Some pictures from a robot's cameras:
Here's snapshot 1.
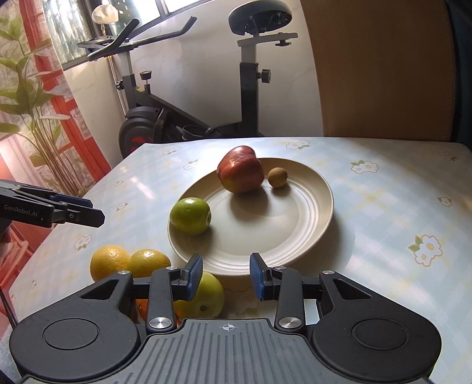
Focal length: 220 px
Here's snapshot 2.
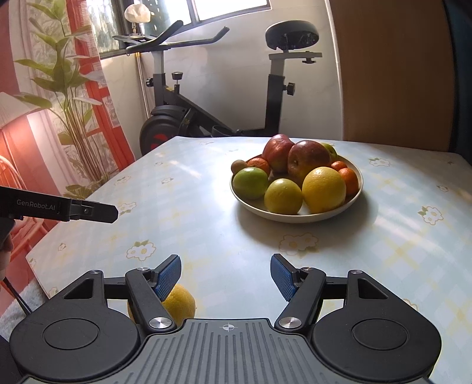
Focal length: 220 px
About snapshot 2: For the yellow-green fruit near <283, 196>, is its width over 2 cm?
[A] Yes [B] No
[A]
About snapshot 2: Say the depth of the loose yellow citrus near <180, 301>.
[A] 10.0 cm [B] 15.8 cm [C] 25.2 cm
[B]
